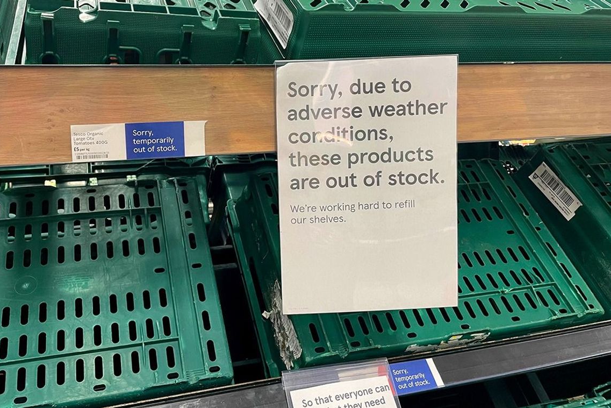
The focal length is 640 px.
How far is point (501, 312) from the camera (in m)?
0.842
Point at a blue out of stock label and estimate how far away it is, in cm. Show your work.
Position in the image: (137, 140)
Edge pixels: (71, 143), (202, 138)
Size in pixels = √((202 − 71)² + (143 − 138)²) = 131 px
Actual size ≈ 13.1 cm
Depth = focal length × actual size ÷ size in pixels = 640 × 13.1 ÷ 131 = 64.0 cm
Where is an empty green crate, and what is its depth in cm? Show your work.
Position in the image: (486, 281)
Edge pixels: (248, 293), (575, 269)
Size in pixels = √((575 − 248)² + (293 − 269)²) = 328 px
Actual size ≈ 44.5 cm
Depth = focal length × actual size ÷ size in pixels = 640 × 44.5 ÷ 328 = 86.8 cm
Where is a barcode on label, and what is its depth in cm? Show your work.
Position in the image: (555, 190)
Edge pixels: (536, 168), (575, 215)
Size in pixels = √((575 − 536)² + (215 − 168)²) = 61 px
Actual size ≈ 9.5 cm
Depth = focal length × actual size ÷ size in pixels = 640 × 9.5 ÷ 61 = 99.7 cm
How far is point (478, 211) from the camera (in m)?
0.962
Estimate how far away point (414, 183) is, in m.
0.687
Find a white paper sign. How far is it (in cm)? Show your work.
Position in the image: (367, 184)
Edge pixels: (362, 310), (369, 60)
Size in pixels = √((369 − 362)² + (310 − 60)²) = 250 px
Actual size ≈ 26.4 cm
Depth = focal length × actual size ÷ size in pixels = 640 × 26.4 ÷ 250 = 67.6 cm
